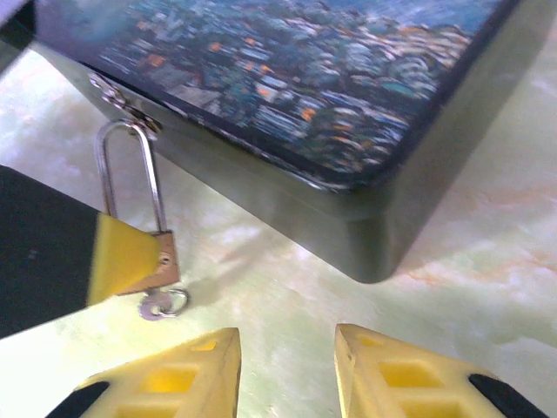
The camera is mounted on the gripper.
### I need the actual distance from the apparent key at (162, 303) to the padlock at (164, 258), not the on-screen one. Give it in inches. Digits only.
1.1

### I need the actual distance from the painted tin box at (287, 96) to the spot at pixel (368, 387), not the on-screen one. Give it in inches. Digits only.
2.9

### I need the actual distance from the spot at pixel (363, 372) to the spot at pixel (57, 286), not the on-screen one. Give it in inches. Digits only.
4.2

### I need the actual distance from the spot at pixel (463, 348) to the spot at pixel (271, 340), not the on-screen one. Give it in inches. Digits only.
3.0

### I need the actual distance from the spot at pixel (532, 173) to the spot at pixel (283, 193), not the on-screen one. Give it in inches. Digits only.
4.7

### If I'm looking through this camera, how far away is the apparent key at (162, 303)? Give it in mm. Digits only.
171

